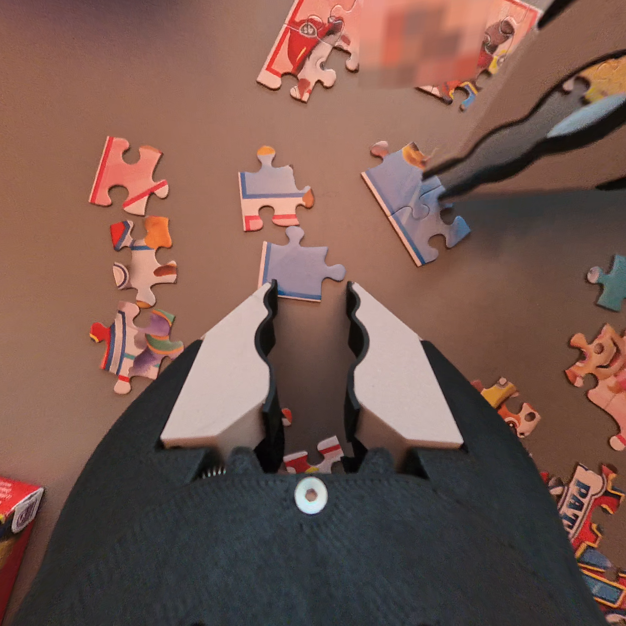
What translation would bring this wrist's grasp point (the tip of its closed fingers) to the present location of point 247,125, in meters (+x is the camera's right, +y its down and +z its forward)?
(-0.040, -0.098, 0.007)

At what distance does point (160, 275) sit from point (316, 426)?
126 millimetres

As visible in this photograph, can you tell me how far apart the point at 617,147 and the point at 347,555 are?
15.7cm

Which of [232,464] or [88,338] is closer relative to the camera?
[232,464]

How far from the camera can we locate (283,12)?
0.529 feet

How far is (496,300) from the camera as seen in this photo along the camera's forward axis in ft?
0.52

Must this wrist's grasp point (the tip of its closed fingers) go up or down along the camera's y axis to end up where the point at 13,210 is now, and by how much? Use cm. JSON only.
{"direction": "up", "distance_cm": 4.4}

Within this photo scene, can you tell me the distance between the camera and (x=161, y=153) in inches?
6.15

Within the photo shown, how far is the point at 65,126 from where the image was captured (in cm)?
15.5

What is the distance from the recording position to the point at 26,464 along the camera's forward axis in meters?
0.15

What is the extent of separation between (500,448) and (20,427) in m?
0.23

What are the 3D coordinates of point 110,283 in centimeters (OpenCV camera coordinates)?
(-11.8, -1.7, 15.4)

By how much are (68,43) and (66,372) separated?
0.20 m

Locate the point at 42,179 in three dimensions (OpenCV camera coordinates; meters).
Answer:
(-0.159, -0.078, 0.154)

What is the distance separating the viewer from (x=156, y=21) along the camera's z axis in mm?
159

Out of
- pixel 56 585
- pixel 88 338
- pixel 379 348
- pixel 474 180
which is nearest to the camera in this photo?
pixel 56 585

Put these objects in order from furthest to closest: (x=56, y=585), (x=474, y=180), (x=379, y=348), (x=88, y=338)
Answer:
(x=88, y=338)
(x=474, y=180)
(x=379, y=348)
(x=56, y=585)

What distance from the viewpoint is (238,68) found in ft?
0.52

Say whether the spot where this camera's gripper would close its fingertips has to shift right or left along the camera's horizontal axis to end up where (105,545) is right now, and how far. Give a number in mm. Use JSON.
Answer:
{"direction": "left", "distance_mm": 36}

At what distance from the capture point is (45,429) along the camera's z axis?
14.9 centimetres

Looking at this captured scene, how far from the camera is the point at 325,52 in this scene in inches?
6.32

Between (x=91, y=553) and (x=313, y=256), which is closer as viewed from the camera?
(x=91, y=553)

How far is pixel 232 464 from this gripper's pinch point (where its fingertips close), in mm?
108

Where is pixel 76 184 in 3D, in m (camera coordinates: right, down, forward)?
(-0.139, -0.076, 0.155)

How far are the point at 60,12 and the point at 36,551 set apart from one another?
31.2cm

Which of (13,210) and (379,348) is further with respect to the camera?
(13,210)
